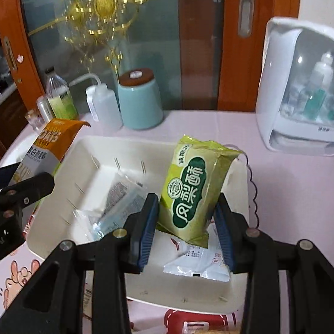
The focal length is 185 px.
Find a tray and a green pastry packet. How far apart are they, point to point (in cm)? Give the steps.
Tray: at (82, 153), depth ≈ 33.2 cm
Green pastry packet: at (195, 192), depth ≈ 10.5 cm
Offset in the image plane ≈ 21.5 cm
Depth offset = 33.2 − 10.5 = 22.7 cm
Distance = √(offset in the image plane² + depth offset²) = √(21.5² + 22.7²) = 31.3 cm
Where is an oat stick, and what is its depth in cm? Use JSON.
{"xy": [47, 147], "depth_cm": 12.6}
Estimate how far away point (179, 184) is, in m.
0.113
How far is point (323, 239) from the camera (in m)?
0.251
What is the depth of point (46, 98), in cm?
42.7
